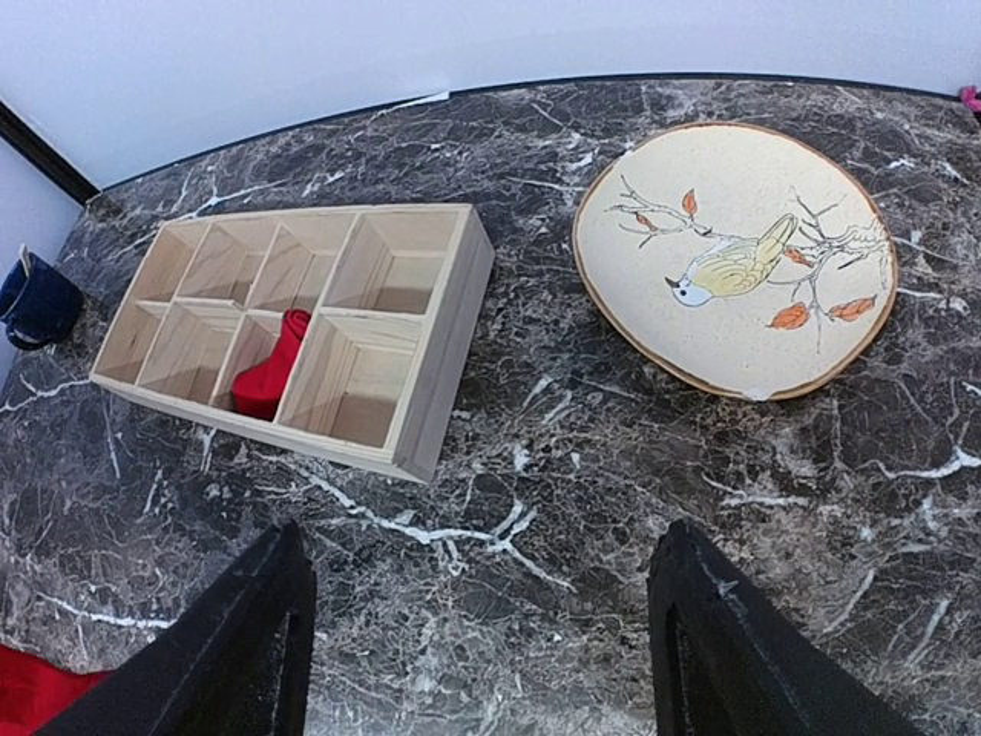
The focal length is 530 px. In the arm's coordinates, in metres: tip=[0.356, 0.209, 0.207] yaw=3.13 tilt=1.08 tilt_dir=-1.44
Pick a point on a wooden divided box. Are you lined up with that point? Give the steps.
Wooden divided box: at (390, 279)
Going straight down, the gripper lands at: (579, 591)
Error right in the picture ≈ -0.118 m
Error up in the picture ≈ 0.208 m
Picture right, in the arm's axes = (cos(yaw), sin(yaw)) = (cos(3.13), sin(3.13)) = (-1.000, 0.012)
Picture up, in the arm's axes = (-sin(yaw), cos(yaw)) = (-0.012, -1.000)
Move = error right × picture right + error up × picture up = -0.118 × (-1.000, 0.012) + 0.208 × (-0.012, -1.000) = (0.116, -0.209) m
Goal = tip + move = (0.356, 0.209) + (0.116, -0.209) = (0.472, 0.000) m
Distance to move = √(0.116² + (-0.209)²) = 0.239 m
Lined up (within 0.02 m)? 0.239 ≥ 0.02, so no
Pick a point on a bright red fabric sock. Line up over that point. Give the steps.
Bright red fabric sock: at (256, 390)
Going straight down, the gripper lands at: (579, 591)
Error right in the picture ≈ -0.195 m
Error up in the picture ≈ 0.120 m
Picture right, in the arm's axes = (cos(yaw), sin(yaw)) = (cos(3.13), sin(3.13)) = (-1.000, 0.012)
Picture up, in the arm's axes = (-sin(yaw), cos(yaw)) = (-0.012, -1.000)
Move = error right × picture right + error up × picture up = -0.195 × (-1.000, 0.012) + 0.120 × (-0.012, -1.000) = (0.194, -0.122) m
Goal = tip + move = (0.356, 0.209) + (0.194, -0.122) = (0.550, 0.087) m
Distance to move = √(0.194² + (-0.122)²) = 0.229 m
Already lined up (within 0.02 m)? 0.229 ≥ 0.02, so no
